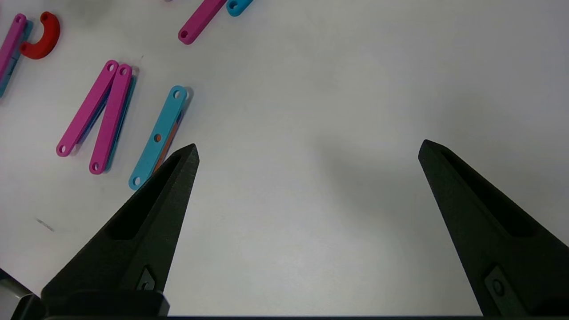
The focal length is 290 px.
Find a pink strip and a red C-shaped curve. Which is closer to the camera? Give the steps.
Pink strip: pixel (119, 89), depth ≈ 32.4 cm
Red C-shaped curve: pixel (36, 50), depth ≈ 38.0 cm
Depths: 32.4 < 38.0
Answer: pink strip
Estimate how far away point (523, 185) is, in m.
0.218
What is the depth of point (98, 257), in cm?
7.1
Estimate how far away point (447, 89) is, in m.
0.243
